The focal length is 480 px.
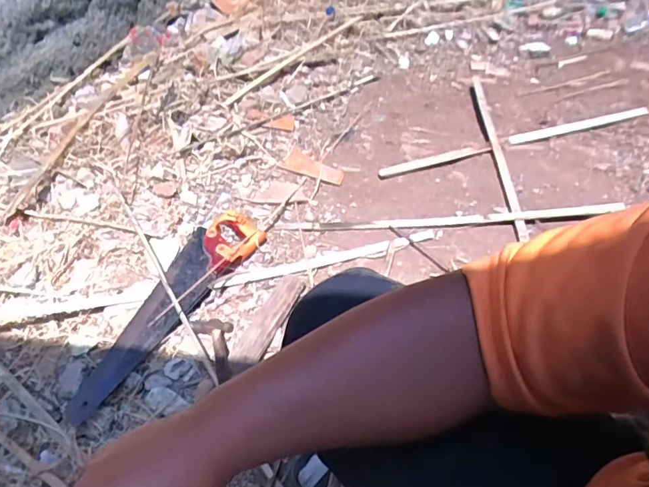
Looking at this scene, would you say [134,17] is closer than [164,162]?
No

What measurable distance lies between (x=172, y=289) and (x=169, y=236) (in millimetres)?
149

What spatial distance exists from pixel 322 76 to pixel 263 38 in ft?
0.990

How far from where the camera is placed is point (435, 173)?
3.777 ft

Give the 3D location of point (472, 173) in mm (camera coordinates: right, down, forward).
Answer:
(343, -162, 1137)

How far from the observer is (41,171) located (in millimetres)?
1098

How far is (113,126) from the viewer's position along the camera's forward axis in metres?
1.220

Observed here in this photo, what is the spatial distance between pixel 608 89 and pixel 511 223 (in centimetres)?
63.6

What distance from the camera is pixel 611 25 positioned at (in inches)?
60.65

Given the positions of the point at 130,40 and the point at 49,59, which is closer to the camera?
the point at 49,59

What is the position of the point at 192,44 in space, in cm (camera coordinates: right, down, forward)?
(-43.6, -65.7, 156.8)

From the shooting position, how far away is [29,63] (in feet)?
4.486

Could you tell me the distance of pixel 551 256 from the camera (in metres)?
0.314

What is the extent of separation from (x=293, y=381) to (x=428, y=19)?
163.2 cm

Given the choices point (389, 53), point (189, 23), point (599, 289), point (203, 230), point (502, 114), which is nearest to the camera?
point (599, 289)

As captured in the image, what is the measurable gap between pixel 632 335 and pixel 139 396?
29.51 inches

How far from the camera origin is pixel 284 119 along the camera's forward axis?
49.94 inches

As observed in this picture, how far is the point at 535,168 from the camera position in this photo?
1140 mm

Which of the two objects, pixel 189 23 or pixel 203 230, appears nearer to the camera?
pixel 203 230

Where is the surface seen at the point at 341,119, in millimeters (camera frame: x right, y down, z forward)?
(46, -337, 1309)

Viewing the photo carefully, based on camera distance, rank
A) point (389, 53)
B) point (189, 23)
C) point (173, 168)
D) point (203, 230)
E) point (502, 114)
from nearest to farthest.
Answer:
1. point (203, 230)
2. point (173, 168)
3. point (502, 114)
4. point (389, 53)
5. point (189, 23)

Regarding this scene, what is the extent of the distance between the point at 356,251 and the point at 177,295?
0.367 meters

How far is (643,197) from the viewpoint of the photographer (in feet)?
3.603
